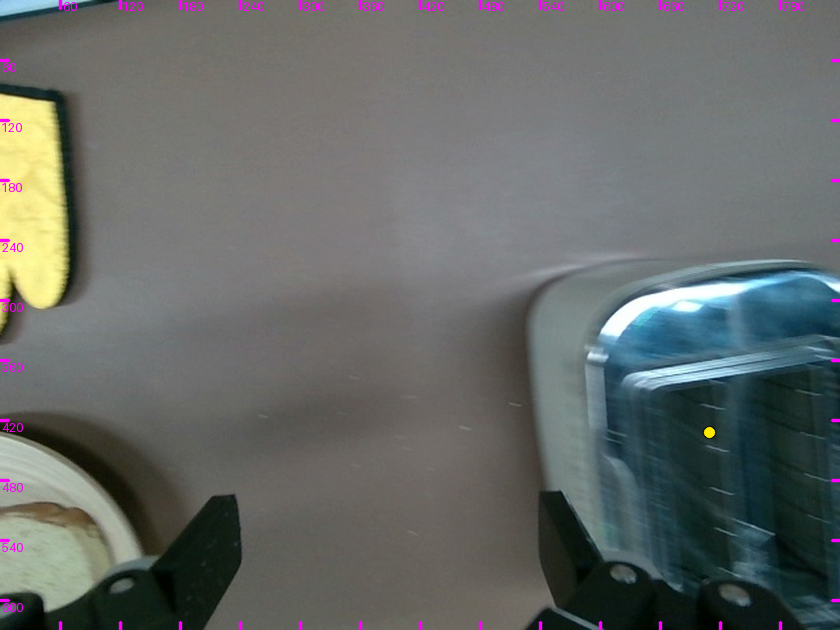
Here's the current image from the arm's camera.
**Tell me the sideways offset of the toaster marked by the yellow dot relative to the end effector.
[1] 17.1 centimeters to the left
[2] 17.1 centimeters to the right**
2

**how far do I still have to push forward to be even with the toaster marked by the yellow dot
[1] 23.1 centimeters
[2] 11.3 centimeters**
2

